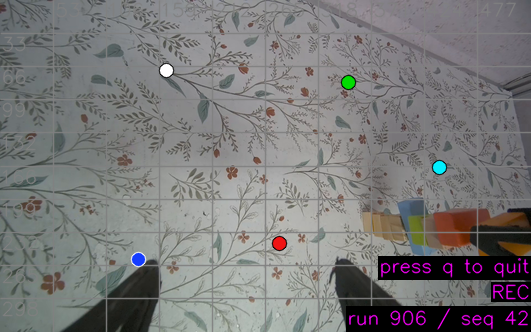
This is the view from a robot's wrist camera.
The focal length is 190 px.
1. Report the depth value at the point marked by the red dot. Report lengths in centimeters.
25.1 cm
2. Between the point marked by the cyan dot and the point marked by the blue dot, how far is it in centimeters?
52.4 cm
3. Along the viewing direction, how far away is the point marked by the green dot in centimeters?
34.1 cm
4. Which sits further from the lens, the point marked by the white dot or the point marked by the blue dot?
The point marked by the white dot
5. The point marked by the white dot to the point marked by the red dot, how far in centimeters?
26.6 cm
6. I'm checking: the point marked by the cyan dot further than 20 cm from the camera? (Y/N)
Y
